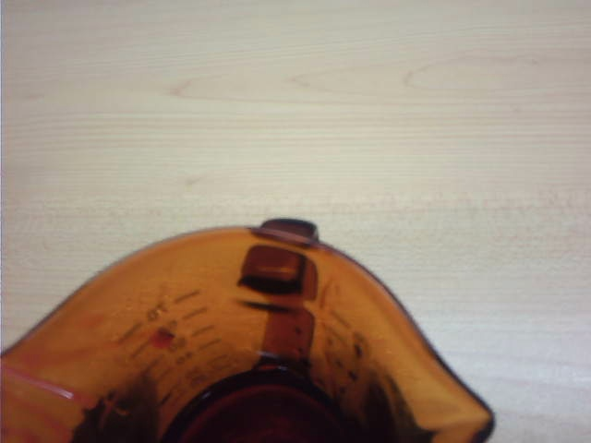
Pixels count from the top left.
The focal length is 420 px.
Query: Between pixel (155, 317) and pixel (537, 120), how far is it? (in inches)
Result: ~7.1 inches.
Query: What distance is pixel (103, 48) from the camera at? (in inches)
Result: ~11.4 inches.
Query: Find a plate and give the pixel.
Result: Not found.
